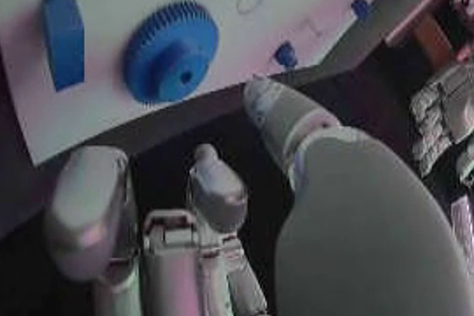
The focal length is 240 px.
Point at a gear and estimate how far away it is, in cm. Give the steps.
Pixel: (172, 53)
Opposite edges: (138, 101), (201, 8)
Apparent size = √((201 − 138)² + (101 − 8)²) = 112 px
True size ≈ 5.7 cm
Distance from the camera = focal length × true size / apparent size = 240 × 5.7 / 112 = 12.2 cm
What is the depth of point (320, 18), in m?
0.237
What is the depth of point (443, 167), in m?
2.562
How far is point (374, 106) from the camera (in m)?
1.671
